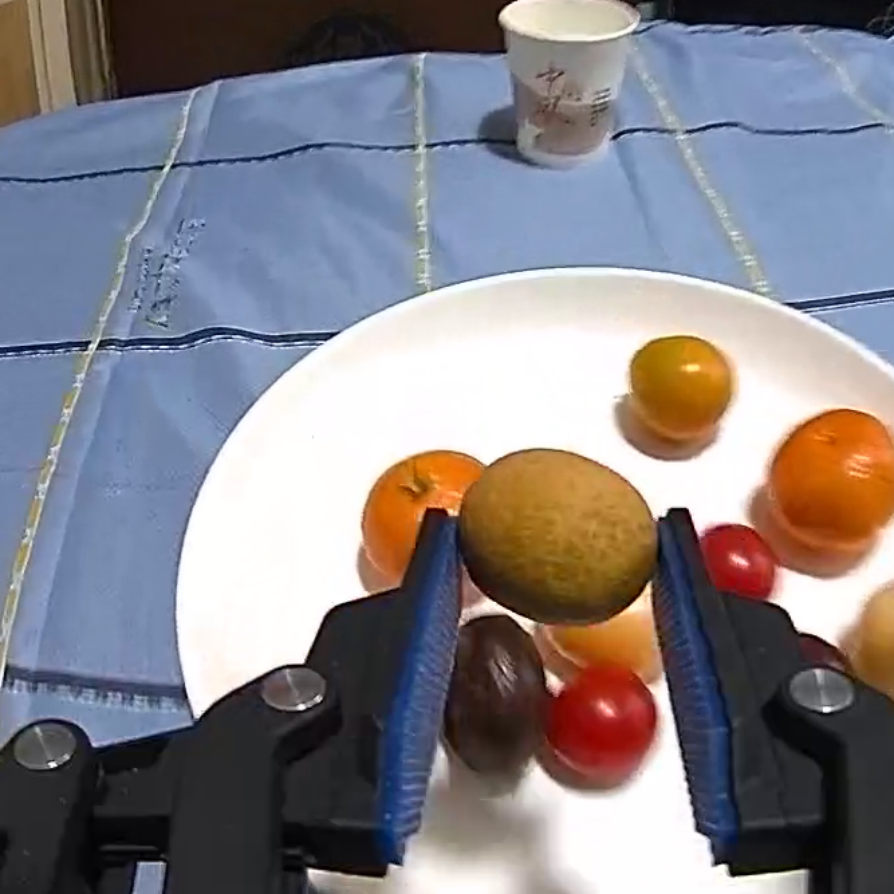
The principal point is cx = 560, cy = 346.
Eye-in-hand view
Give three numbers, x, y, z, in meters: the position of the white paper cup relative to the camera, with axes x right, y down, z forward.
(0.007, -0.124, 0.426)
What would the coordinates of the small yellow-orange citrus be in the camera's reference frame (x right, y down, z forward), in meters?
(0.044, 0.017, 0.280)
